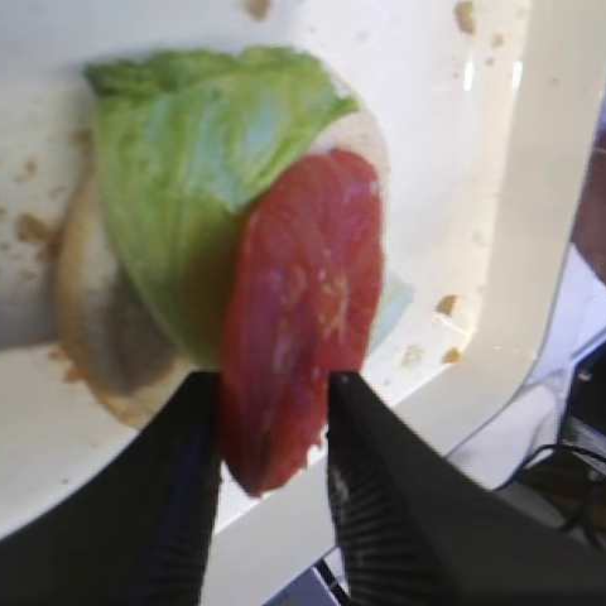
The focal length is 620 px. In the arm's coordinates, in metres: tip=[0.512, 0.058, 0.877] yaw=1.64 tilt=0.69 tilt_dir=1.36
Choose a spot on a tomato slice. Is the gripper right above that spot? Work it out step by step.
Tomato slice: pixel (308, 283)
Spot straight below the gripper: (277, 415)
Gap right in the image: about 0.011 m
Gap up in the image: about 0.025 m
Image right, in the arm's axes = (cos(yaw), sin(yaw)) = (cos(1.64), sin(1.64)) = (-0.069, 0.998)
Image up, in the arm's axes = (-sin(yaw), cos(yaw)) = (-0.998, -0.069)
Move = gap right * image right + gap up * image up = 0.011 * (-0.069, 0.998) + 0.025 * (-0.998, -0.069) = (-0.026, 0.009) m
Target = tip + move = (0.512, 0.058) + (-0.026, 0.009) = (0.486, 0.067) m
Distance to move = sqrt((-0.026)^2 + 0.009^2) = 0.028 m
Lined up (within 0.02 m)? 0.028 >= 0.02, so no
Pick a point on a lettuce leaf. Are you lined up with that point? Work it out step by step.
Lettuce leaf: pixel (198, 129)
Spot straight below the gripper: (277, 415)
Gap right in the image: about 0.001 m
Gap up in the image: about 0.052 m
Image right, in the arm's axes = (cos(yaw), sin(yaw)) = (cos(1.64), sin(1.64)) = (-0.069, 0.998)
Image up, in the arm's axes = (-sin(yaw), cos(yaw)) = (-0.998, -0.069)
Move = gap right * image right + gap up * image up = 0.001 * (-0.069, 0.998) + 0.052 * (-0.998, -0.069) = (-0.052, -0.003) m
Target = tip + move = (0.512, 0.058) + (-0.052, -0.003) = (0.460, 0.055) m
Distance to move = sqrt((-0.052)^2 + (-0.003)^2) = 0.052 m
Lined up (within 0.02 m)? 0.052 >= 0.02, so no
